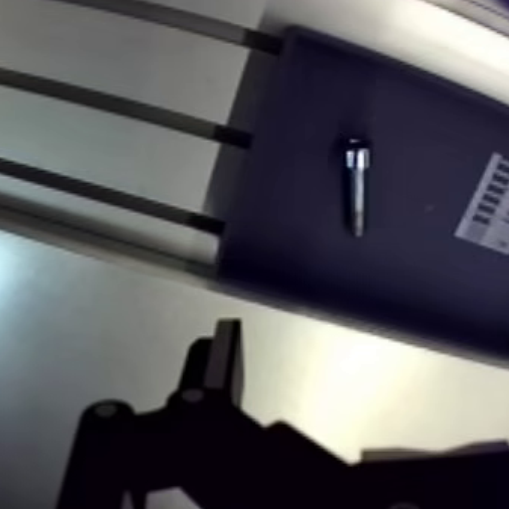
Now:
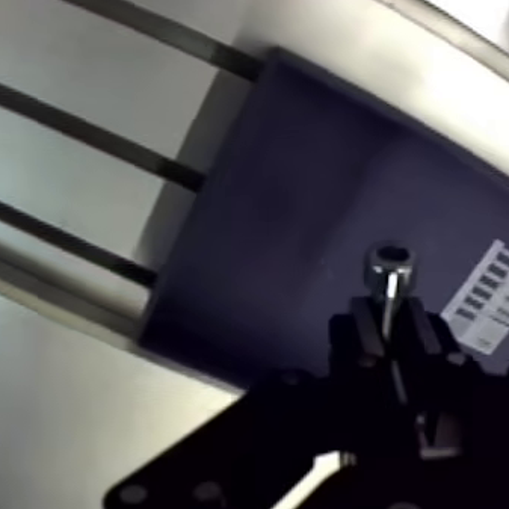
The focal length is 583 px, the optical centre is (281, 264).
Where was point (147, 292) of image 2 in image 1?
[217, 239]
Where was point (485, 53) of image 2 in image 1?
[458, 5]
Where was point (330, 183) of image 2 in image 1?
[351, 125]
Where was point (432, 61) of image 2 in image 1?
[415, 17]
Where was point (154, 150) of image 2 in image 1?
[208, 120]
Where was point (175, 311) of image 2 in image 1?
[244, 249]
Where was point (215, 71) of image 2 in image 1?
[247, 52]
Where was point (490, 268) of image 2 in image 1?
[494, 177]
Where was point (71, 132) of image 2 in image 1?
[139, 116]
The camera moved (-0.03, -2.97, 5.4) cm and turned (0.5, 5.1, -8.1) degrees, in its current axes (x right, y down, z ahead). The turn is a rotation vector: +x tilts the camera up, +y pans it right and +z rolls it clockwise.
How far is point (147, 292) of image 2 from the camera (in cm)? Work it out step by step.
Same point in image 1: (217, 239)
Lens distortion: small
With the camera's turn undone = (217, 239) rotated by (-0.5, -5.1, 8.1) degrees = (168, 231)
Parallax in y = 231 - 292 = -61 px
Pixels from centre = 231 - 264 = -33 px
Depth = (focal length · move down - pixels from centre · move ahead) / parallax = (583 · (-2.97) - (-33) · 5.4) / (-61) = (-1731.51 - (-178.2)) / (-61) = -1553.31 / (-61) = 25.5 cm
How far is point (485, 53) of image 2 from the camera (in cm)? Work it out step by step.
Same point in image 1: (458, 5)
Lens distortion: too large to triangulate
Depth ≈ 20.7 cm
